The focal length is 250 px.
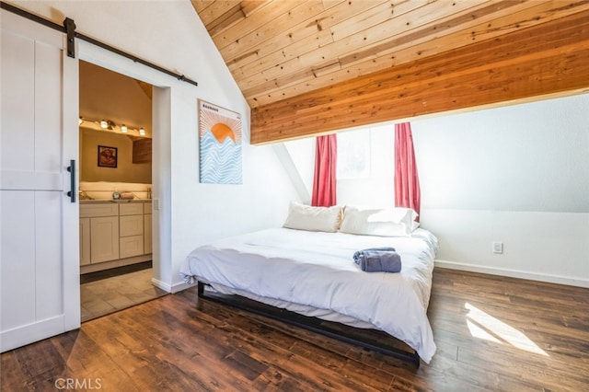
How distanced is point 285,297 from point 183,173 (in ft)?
5.65

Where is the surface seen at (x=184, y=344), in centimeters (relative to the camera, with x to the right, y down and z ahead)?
(-73, 99, 165)

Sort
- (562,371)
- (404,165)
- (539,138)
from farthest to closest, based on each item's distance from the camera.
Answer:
(404,165) > (539,138) > (562,371)

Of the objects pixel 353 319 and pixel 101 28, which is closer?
pixel 353 319

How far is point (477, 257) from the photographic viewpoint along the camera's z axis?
10.4 ft

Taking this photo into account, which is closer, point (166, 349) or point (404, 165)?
point (166, 349)

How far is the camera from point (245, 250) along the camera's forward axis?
2.13m

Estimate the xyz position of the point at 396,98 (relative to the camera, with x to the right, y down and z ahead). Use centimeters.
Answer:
(100, -96, 244)

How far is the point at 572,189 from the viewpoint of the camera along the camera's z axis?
257 cm

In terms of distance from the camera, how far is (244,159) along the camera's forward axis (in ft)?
11.3

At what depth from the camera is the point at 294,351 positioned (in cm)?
158

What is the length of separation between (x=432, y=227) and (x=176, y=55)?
3.76 meters

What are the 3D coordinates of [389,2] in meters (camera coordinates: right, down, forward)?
(0.78, -1.58, 2.02)

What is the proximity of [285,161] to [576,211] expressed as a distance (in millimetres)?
3549

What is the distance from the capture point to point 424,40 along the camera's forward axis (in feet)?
7.09

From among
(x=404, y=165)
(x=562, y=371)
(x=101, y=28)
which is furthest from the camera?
(x=404, y=165)

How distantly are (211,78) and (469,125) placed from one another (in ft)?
10.0

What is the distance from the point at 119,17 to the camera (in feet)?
7.05

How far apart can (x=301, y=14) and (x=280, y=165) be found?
2164 mm

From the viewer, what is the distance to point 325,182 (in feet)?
13.6

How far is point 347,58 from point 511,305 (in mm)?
2790

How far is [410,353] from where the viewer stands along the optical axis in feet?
4.96

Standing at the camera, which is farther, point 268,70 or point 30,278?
point 268,70
